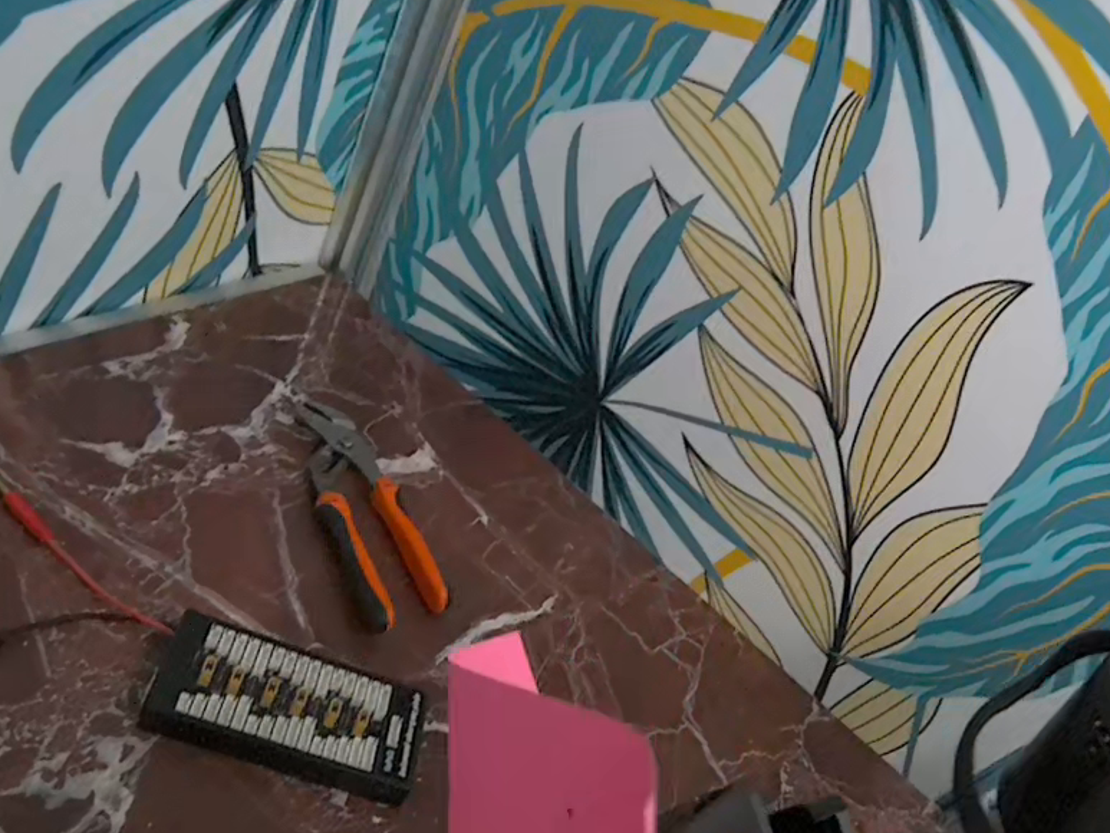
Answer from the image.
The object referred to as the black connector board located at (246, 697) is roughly 5.6 in long.
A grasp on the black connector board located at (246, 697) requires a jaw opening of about 2.6 in.
